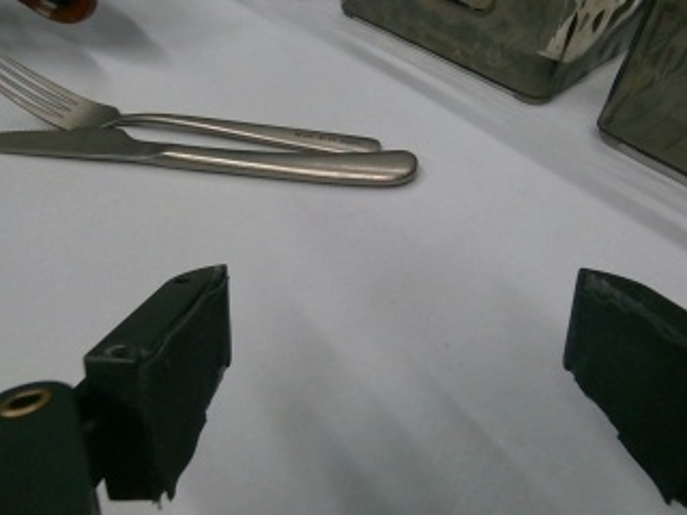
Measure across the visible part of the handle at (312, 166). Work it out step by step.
Actual span ≈ 11.3 cm
Edge pixels: (151, 163), (415, 169)
Span in the image = √((415 - 151)² + (169 - 163)²) = 264 px
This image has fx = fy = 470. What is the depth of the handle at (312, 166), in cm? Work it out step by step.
Distance = focal length × actual span / span in the image = 470 × 11.3 / 264 = 20.1 cm
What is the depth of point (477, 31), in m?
0.218
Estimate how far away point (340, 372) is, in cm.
13.6
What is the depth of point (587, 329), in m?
0.090
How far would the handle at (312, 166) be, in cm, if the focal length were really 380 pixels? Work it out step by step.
Distance = focal length × actual span / span in the image = 380 × 11.3 / 264 = 16.3 cm
